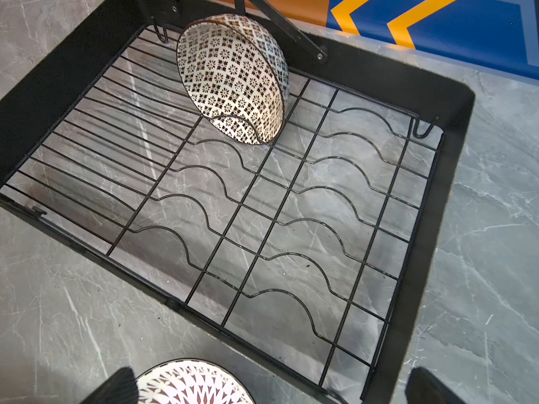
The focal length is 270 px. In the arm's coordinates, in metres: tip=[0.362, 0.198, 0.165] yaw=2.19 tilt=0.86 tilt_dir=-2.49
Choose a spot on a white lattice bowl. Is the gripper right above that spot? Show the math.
White lattice bowl: at (230, 60)
Going straight down, the gripper lands at: (281, 359)
Error right in the image ≈ -0.046 m
Error up in the image ≈ 0.266 m
Image right, in the arm's axes = (cos(yaw), sin(yaw)) = (cos(2.19), sin(2.19)) = (-0.580, 0.814)
Image up, in the arm's axes = (-sin(yaw), cos(yaw)) = (-0.814, -0.580)
Move = error right · image right + error up · image up = -0.046 · (-0.580, 0.814) + 0.266 · (-0.814, -0.580) = (-0.190, -0.192) m
Goal = tip + move = (0.362, 0.198) + (-0.190, -0.192) = (0.172, 0.006) m
Length of the move = √((-0.190)² + (-0.192)²) = 0.270 m
Lined up (within 0.02 m)? 0.270 ≥ 0.02, so no
